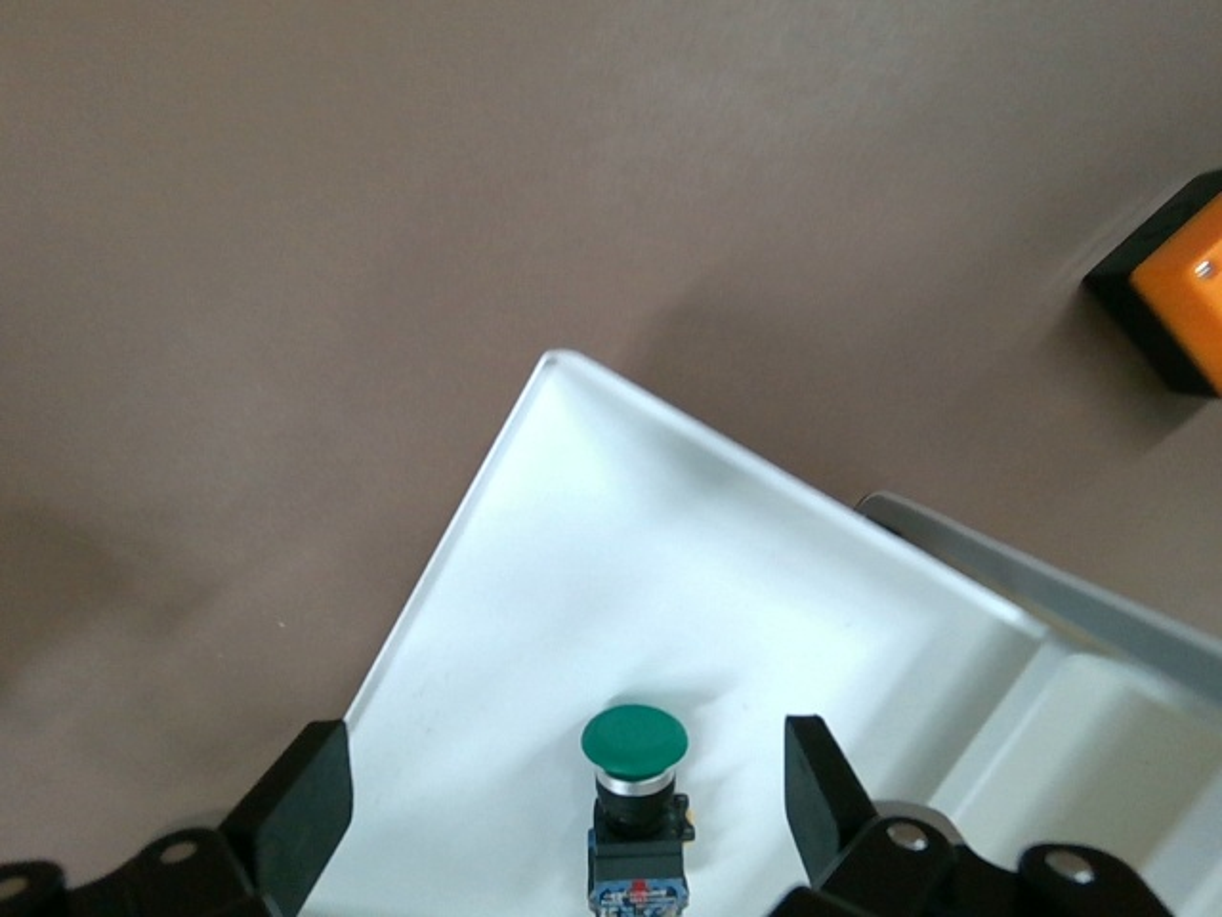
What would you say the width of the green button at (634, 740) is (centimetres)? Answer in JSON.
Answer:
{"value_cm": 3.9}
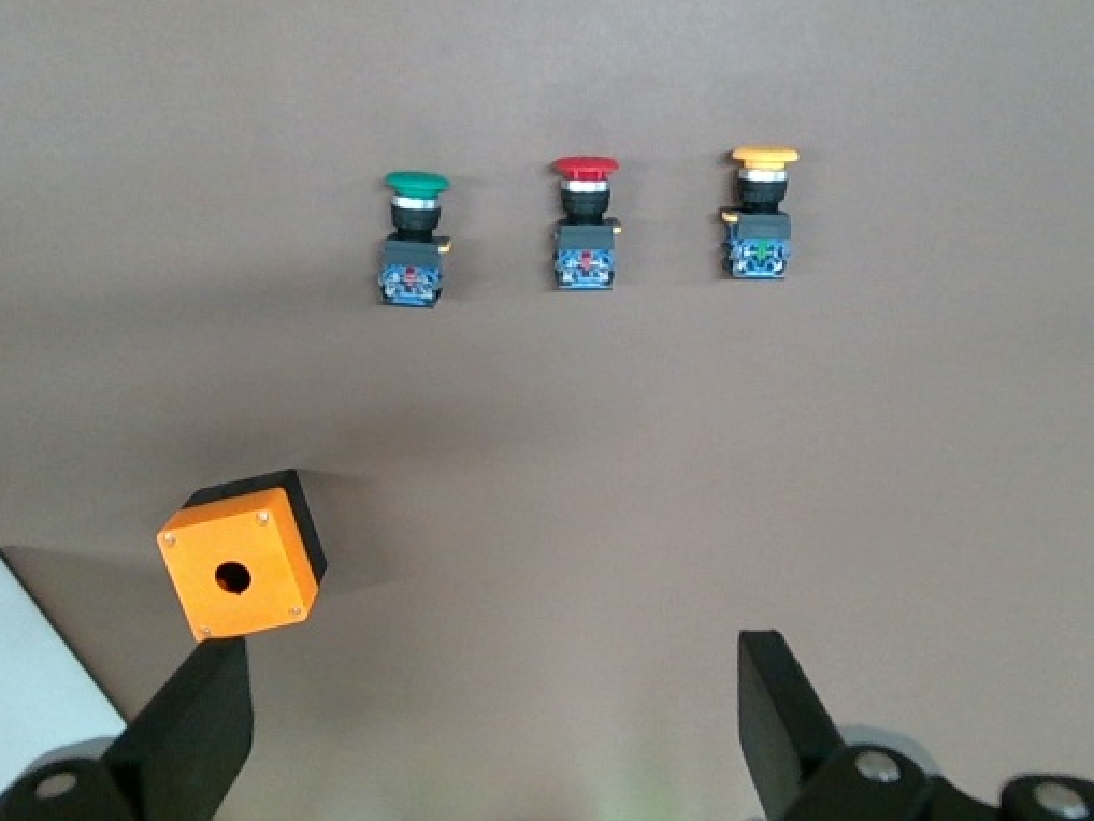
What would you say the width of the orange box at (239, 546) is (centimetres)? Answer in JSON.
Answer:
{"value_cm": 8.9}
